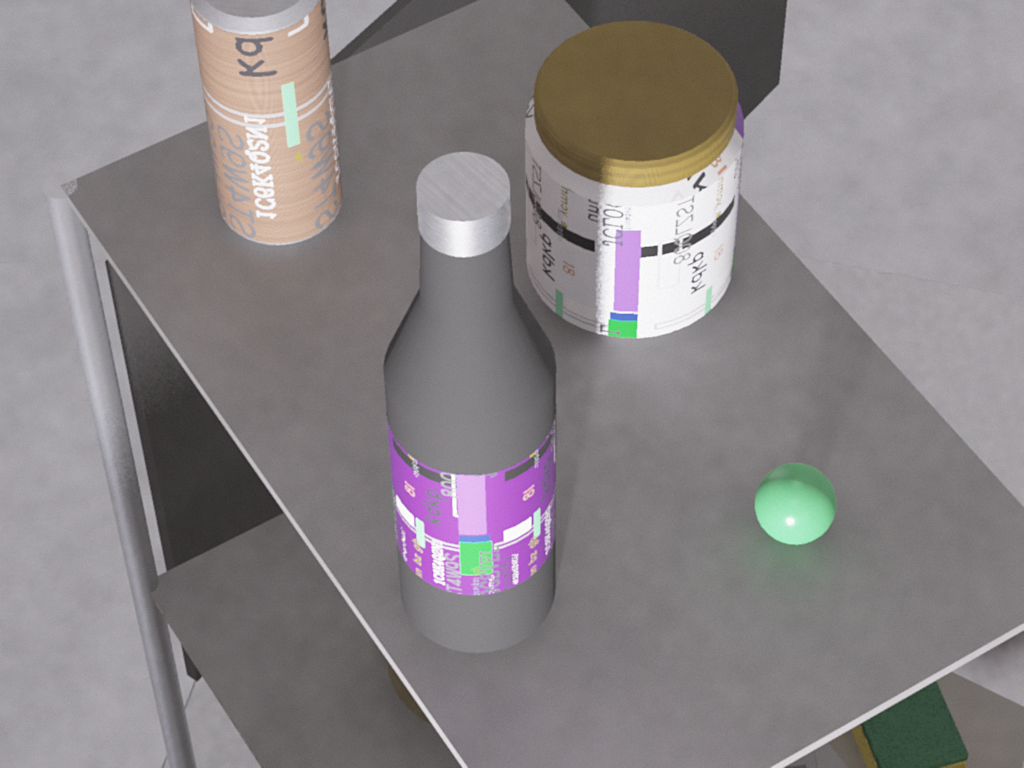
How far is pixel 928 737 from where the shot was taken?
1696 mm

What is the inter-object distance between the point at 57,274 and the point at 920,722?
4.600ft

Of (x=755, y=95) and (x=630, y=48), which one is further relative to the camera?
(x=755, y=95)

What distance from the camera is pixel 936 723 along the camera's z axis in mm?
1702

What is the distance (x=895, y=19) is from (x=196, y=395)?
1.789 meters

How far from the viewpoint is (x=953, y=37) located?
305.3cm

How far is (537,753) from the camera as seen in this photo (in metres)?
1.008

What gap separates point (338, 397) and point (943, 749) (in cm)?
70.7

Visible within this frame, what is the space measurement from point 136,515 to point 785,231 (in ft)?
5.246

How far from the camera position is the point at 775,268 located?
1151 mm

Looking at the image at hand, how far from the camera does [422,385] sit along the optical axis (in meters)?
0.922

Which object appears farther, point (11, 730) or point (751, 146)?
point (751, 146)

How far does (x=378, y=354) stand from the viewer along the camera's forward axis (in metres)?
1.125

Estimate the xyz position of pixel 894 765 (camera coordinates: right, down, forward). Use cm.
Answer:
(23.6, 23.6, 168.4)

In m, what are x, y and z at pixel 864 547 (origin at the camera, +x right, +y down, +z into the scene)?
(0.138, 0.064, 1.063)

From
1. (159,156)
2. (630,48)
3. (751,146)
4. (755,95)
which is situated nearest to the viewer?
(630,48)

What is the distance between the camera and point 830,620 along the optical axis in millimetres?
1043

